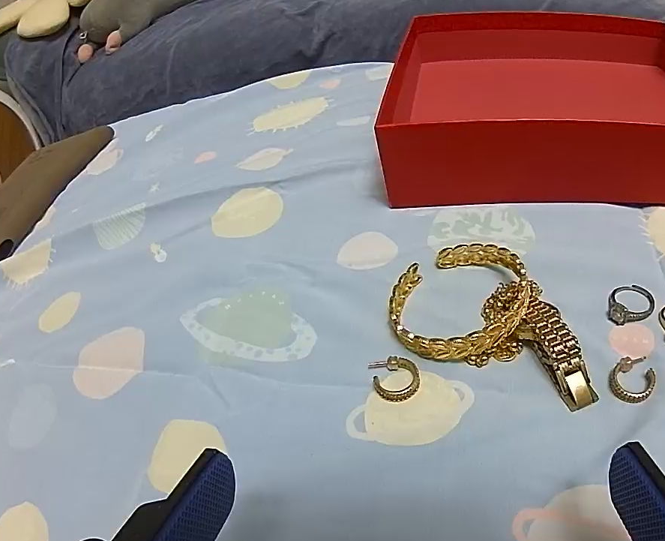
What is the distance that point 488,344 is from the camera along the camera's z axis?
0.532ft

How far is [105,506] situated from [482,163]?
0.230 m

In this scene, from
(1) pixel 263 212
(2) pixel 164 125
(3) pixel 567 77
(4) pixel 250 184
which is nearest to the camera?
(1) pixel 263 212

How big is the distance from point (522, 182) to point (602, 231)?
47 millimetres

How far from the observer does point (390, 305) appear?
0.195m

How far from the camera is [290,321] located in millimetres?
205

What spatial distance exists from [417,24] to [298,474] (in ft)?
1.257

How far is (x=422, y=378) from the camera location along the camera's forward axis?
168 mm

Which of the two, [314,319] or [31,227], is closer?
[314,319]

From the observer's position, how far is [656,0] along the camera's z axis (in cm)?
60.9

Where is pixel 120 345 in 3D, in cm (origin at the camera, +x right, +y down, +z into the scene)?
(-11.2, 3.5, 22.3)

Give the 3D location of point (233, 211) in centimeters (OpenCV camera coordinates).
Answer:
(-6.1, -3.7, 28.1)

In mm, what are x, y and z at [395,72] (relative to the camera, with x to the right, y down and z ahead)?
(35, -127, 277)

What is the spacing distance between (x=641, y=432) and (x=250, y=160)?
29.1 cm

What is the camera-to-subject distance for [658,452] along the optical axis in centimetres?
11.9

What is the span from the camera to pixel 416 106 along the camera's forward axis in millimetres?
336

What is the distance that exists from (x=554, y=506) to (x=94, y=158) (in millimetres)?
491

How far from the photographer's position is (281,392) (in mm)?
179

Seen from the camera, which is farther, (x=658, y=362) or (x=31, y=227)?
(x=31, y=227)

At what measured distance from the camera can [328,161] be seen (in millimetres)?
296

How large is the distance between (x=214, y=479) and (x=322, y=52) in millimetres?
847

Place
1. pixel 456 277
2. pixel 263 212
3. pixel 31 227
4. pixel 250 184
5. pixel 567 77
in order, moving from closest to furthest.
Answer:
pixel 456 277 → pixel 263 212 → pixel 250 184 → pixel 567 77 → pixel 31 227

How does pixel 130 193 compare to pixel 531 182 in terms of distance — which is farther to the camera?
pixel 130 193
